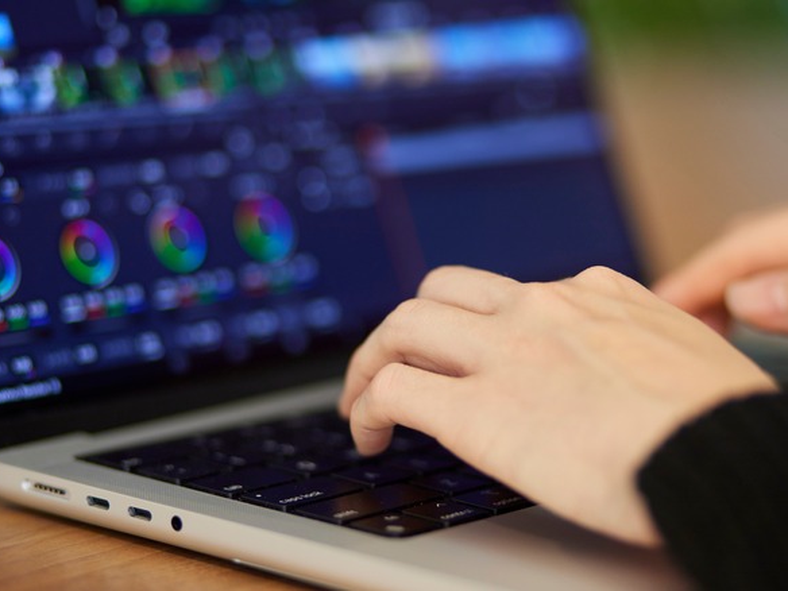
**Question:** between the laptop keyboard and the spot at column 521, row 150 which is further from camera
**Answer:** The spot at column 521, row 150 lies farther out.

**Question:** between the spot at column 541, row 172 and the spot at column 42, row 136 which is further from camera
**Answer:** The spot at column 541, row 172 lies farther out.

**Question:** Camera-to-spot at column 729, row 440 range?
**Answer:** It's 48.4 cm away.

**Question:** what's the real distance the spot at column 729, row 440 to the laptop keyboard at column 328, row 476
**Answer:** I get 14.5 cm.

